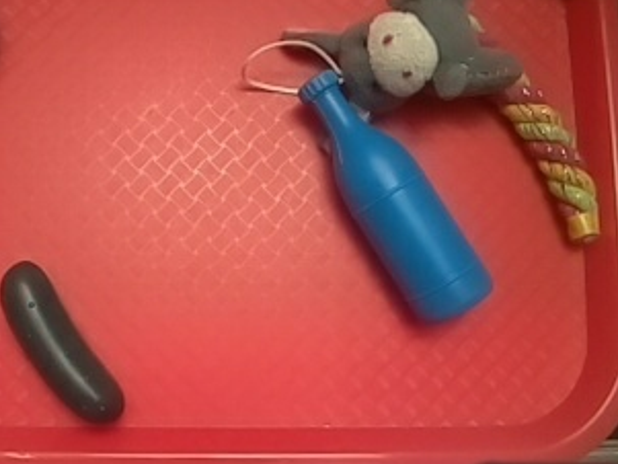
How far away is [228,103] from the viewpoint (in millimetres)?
292

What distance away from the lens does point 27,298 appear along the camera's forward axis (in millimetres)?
245

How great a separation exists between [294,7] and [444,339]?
155mm

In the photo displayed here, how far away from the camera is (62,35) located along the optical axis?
282 millimetres

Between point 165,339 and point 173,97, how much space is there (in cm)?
10.3

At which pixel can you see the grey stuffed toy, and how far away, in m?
(411, 52), 0.276 m

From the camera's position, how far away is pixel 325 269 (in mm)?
289

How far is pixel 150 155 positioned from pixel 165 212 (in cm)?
2.5

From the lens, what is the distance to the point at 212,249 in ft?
0.920

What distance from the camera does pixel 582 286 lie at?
1.015 ft

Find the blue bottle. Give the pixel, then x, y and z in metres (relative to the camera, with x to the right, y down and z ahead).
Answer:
(397, 202), at (0.034, -0.011, 0.272)

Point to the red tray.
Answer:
(155, 444)

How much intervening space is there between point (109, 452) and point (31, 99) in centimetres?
15.0

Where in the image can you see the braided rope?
(549, 140)

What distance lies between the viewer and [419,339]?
0.292 m

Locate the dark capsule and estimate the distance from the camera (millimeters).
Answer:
[60, 341], 246 millimeters

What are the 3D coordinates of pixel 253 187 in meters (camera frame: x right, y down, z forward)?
(-0.022, -0.019, 0.288)

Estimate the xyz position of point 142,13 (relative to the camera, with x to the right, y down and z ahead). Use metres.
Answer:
(-0.070, -0.095, 0.290)

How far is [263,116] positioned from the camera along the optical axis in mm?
294
